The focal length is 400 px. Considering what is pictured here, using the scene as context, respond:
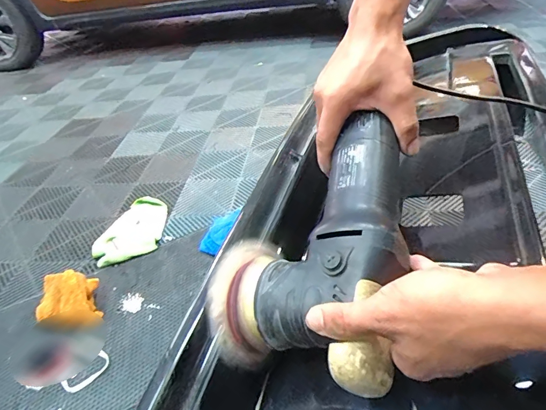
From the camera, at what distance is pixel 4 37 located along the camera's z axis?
7.354ft

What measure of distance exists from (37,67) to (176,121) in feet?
4.254

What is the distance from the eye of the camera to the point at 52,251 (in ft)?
3.834

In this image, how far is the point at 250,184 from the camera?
132.2cm

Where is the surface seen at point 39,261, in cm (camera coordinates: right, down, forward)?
(-67.7, 16.3, 115.0)

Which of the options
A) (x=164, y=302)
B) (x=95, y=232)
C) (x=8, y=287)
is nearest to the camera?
(x=164, y=302)

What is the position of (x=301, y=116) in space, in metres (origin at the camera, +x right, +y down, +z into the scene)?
(0.044, -0.137, 0.611)

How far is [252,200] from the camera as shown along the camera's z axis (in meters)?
0.455

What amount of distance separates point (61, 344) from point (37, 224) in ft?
1.680

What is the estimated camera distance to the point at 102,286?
3.328ft

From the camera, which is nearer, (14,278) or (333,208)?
(333,208)

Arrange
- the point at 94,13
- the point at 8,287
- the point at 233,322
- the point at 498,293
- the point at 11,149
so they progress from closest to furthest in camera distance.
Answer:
the point at 498,293 < the point at 233,322 < the point at 8,287 < the point at 11,149 < the point at 94,13

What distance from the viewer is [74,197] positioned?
4.478ft

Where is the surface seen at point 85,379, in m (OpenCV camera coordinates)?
(-0.394, 0.367, 0.831)

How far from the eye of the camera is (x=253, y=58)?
2.176m

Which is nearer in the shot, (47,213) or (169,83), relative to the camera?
(47,213)

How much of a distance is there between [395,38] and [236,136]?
1250 mm

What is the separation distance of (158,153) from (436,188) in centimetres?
118.7

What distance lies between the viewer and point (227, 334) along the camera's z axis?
0.333 m

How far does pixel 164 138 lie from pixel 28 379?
98.3 cm

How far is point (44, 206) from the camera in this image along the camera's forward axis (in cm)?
132.1

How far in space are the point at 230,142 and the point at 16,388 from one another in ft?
3.329

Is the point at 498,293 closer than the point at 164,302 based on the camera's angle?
Yes
